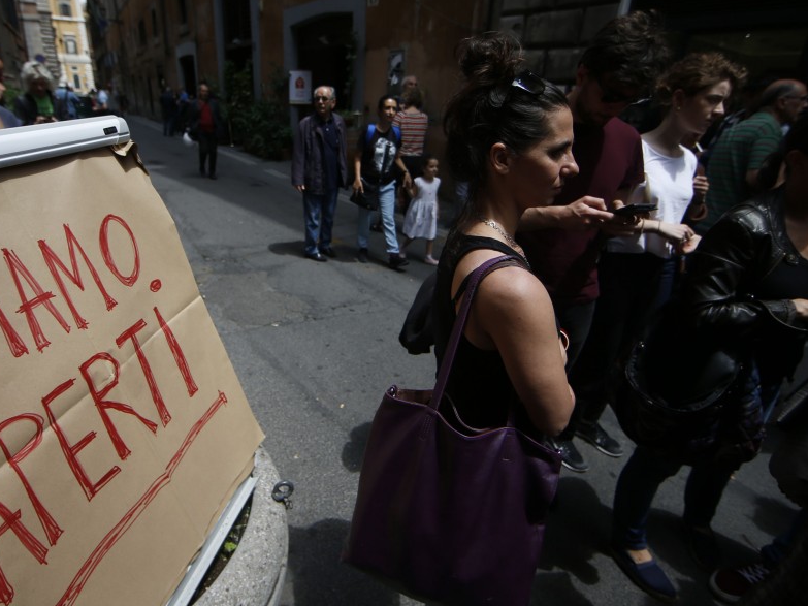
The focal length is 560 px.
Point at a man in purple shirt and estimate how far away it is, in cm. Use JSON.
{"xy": [593, 196], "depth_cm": 171.2}
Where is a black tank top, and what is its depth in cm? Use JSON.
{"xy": [472, 362], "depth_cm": 108.1}
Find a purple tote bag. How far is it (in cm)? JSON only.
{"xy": [451, 503], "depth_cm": 100.4}
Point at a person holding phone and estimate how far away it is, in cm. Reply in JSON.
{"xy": [741, 335], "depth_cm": 142.0}
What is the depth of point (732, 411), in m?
1.508
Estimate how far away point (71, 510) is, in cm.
98.1
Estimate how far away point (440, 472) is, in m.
1.015
